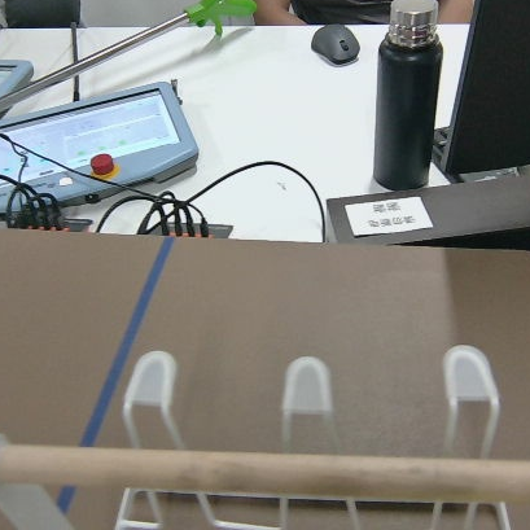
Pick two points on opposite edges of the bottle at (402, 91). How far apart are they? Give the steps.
True size ~ 6.5 cm
Edge pixels: (377, 90), (437, 94)
Size in pixels = sqrt((437 - 377)**2 + (94 - 90)**2) = 60 px
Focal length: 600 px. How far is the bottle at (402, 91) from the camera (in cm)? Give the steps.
Distance from the camera = focal length * true size / size in pixels = 600 * 6.5 / 60 = 65.0 cm
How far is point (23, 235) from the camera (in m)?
0.577
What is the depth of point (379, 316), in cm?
47.3
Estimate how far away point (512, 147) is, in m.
0.539
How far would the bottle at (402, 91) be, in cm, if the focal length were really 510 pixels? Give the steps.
Distance from the camera = focal length * true size / size in pixels = 510 * 6.5 / 60 = 55.2 cm
